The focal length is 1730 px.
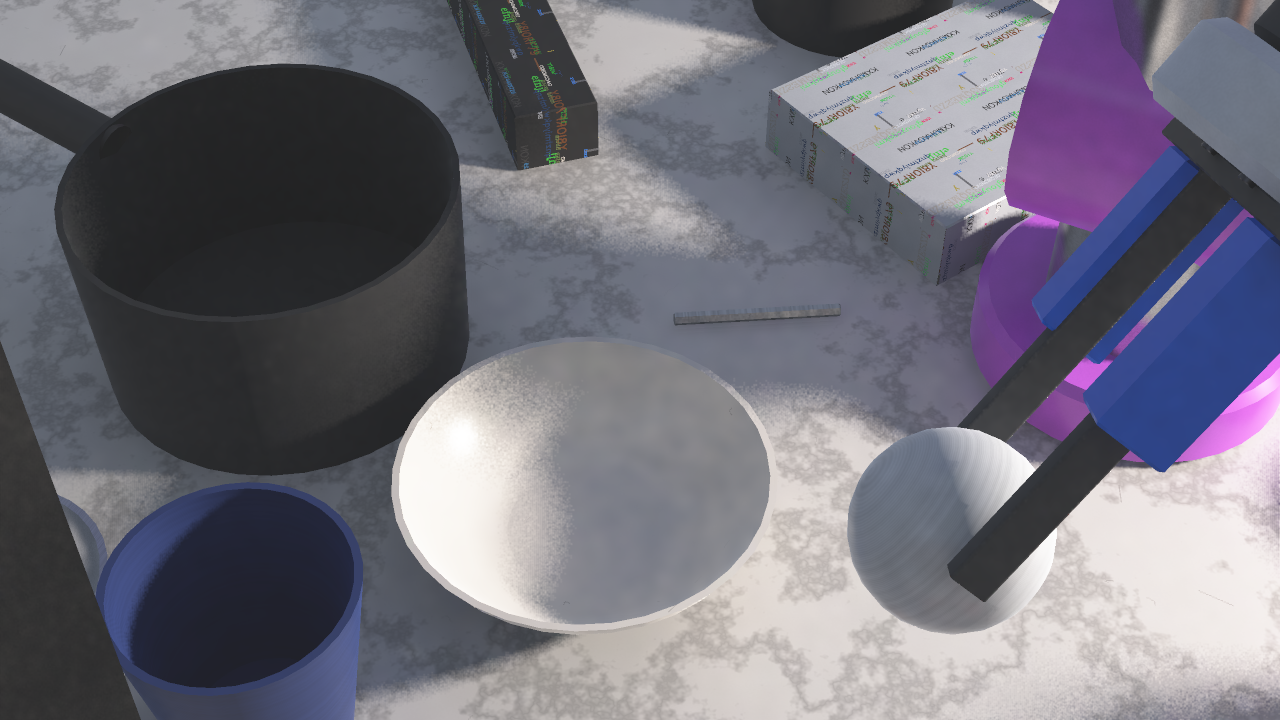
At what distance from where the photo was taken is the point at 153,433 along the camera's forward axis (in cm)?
74.8

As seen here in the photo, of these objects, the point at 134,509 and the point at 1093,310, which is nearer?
the point at 1093,310

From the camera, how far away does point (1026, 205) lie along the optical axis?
0.72 meters

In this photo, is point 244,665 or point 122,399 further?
point 122,399

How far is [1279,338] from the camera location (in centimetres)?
39.1

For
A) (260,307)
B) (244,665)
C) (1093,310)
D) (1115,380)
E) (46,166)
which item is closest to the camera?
(1115,380)

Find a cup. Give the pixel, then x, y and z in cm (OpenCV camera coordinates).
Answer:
(238, 606), at (-15.2, 9.3, 65.4)

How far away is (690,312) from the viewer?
807 millimetres

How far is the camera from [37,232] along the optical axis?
2.801 feet

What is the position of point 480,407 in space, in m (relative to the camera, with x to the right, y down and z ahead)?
(-0.068, 0.020, 0.737)

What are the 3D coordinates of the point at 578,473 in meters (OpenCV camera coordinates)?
(-0.026, 0.049, 0.740)

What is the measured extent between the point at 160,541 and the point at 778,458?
0.27 m

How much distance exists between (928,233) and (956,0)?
23.9 centimetres

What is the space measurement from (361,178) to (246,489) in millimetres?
247

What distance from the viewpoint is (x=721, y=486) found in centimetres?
71.9

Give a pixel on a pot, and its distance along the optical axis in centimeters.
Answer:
(262, 239), 84.5 centimeters

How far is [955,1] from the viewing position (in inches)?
39.21

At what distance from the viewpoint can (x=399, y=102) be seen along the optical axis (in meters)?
0.78

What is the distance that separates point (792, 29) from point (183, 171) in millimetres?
348
